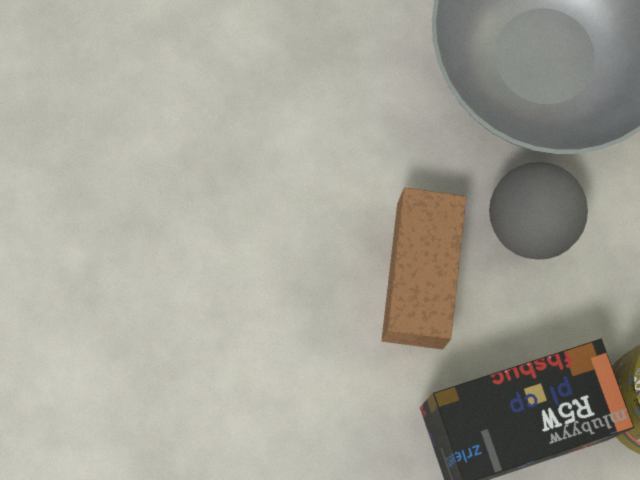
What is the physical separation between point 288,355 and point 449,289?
0.121m

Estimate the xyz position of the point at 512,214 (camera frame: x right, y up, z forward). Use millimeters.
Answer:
(128, 17, 1154)

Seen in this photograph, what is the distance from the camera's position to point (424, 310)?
1146 millimetres

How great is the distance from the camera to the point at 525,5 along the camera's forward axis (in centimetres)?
124.2

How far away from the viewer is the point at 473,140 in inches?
48.15

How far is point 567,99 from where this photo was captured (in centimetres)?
122.9

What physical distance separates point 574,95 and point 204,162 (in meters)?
0.267

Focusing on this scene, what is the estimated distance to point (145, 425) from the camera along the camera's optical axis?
1.166 metres

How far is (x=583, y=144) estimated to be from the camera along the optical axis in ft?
3.895

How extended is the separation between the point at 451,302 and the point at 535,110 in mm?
167

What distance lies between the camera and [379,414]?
1177mm

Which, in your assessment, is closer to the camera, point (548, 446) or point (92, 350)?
point (548, 446)

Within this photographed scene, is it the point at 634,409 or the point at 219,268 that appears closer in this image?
the point at 634,409

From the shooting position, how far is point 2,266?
46.62 inches

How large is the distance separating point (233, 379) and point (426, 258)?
0.155m

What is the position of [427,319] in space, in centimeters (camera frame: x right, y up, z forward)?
(7.1, -5.3, 114.5)

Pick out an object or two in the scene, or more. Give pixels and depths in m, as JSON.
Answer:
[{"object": "box", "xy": [424, 268], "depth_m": 1.153}]
